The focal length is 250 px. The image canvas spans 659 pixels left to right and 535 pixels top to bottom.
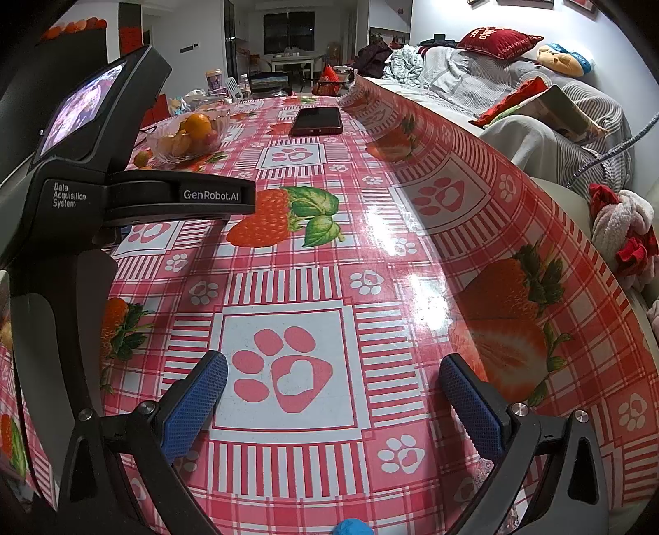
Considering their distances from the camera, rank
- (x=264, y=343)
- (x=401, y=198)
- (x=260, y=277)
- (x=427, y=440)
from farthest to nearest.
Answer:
(x=401, y=198)
(x=260, y=277)
(x=264, y=343)
(x=427, y=440)

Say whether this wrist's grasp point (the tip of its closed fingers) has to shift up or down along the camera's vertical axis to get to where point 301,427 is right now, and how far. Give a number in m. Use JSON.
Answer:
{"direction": "down", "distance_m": 0.027}

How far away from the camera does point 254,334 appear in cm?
12.6

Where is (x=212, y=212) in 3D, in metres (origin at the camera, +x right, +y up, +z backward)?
(-0.057, 0.033, -0.109)

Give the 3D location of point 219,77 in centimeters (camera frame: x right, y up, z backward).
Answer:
(-53.2, 95.9, -82.3)

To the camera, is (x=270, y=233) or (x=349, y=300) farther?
(x=270, y=233)

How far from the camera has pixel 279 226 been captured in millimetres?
182

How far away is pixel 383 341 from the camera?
124mm

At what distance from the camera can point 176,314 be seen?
130mm

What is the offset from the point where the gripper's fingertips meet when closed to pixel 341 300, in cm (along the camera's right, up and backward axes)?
(0.4, 2.6, -1.1)

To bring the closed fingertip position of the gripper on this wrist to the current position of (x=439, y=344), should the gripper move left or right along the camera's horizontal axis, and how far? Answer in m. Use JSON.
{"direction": "right", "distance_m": 0.055}

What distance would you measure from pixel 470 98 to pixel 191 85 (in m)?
4.217

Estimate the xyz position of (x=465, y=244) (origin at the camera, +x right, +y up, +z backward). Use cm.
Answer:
(9.1, 2.5, -15.6)

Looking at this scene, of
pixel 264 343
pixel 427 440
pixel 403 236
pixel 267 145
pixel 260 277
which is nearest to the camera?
pixel 427 440

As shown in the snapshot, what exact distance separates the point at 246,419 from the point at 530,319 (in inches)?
6.01

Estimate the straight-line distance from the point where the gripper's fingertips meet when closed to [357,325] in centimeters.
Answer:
1.8

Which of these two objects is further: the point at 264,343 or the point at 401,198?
the point at 401,198

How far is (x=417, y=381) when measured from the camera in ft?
0.360

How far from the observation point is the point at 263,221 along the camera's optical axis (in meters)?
0.186

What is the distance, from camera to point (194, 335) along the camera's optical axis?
0.123m

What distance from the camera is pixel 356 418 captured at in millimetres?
99

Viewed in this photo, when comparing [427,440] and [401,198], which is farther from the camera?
[401,198]

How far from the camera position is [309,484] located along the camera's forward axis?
0.079 m

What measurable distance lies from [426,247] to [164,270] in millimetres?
186

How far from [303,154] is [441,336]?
0.247m

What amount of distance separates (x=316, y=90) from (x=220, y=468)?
2.646m

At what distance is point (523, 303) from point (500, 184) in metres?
0.082
